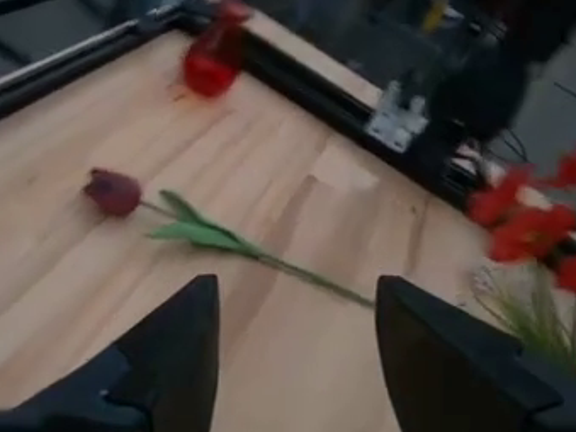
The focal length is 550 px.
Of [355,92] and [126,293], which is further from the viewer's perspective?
[355,92]

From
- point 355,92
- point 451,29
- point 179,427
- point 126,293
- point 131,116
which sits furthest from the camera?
point 451,29

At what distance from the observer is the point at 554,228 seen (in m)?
0.23

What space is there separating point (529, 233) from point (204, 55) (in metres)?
0.47

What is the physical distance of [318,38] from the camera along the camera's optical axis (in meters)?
2.99

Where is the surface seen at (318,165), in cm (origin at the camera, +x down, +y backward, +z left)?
(-5.8, -64.2, -3.4)

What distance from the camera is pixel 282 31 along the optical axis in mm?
848

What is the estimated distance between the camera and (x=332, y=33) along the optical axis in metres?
3.12

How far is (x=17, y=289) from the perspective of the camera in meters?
0.37

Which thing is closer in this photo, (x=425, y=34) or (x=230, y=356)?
(x=230, y=356)

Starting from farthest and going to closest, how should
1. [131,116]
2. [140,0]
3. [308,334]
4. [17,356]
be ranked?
[140,0] > [131,116] > [308,334] > [17,356]

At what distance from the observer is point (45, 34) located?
2065 millimetres

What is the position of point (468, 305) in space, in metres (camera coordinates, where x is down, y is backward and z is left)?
(0.093, -0.586, -0.187)

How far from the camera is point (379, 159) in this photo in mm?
713

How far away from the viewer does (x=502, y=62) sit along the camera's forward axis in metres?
0.62

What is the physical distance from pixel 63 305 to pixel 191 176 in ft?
0.64

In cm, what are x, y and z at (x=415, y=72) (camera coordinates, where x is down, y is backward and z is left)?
(-21.6, -83.7, -19.0)

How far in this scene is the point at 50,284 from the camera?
1.255 feet

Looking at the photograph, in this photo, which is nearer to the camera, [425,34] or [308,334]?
[308,334]

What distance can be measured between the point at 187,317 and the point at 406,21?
3.11m

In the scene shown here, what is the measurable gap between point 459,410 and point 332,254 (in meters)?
0.47

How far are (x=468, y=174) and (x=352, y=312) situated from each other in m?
0.33

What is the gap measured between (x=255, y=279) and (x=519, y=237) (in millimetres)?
281
